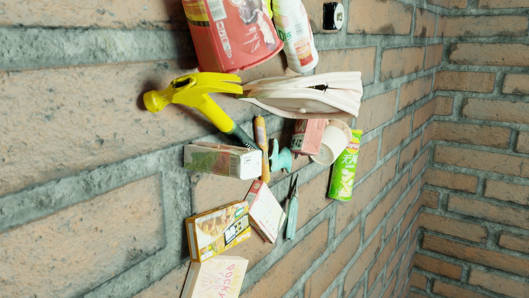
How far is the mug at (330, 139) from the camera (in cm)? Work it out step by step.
Edge pixels: (344, 122), (321, 165)
True size parallel to the image plane ≈ 12.8 cm
Apparent size = √((344 - 321)² + (165 - 122)²) = 49 px
Focal length ≈ 380 px
Distance from the camera = focal length × true size / apparent size = 380 × 12.8 / 49 = 99.3 cm
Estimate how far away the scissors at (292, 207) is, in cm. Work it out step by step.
Edge pixels: (296, 173), (289, 239)
True size parallel to the image plane ≈ 16.5 cm
Apparent size = √((296 - 289)² + (239 - 173)²) = 66 px
Distance from the camera = focal length × true size / apparent size = 380 × 16.5 / 66 = 95.0 cm
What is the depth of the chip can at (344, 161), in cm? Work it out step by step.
Edge pixels: (352, 129), (340, 201)
True size parallel to the image plane ≈ 21.9 cm
Apparent size = √((352 - 340)² + (201 - 129)²) = 73 px
Distance from the camera = focal length × true size / apparent size = 380 × 21.9 / 73 = 114.0 cm
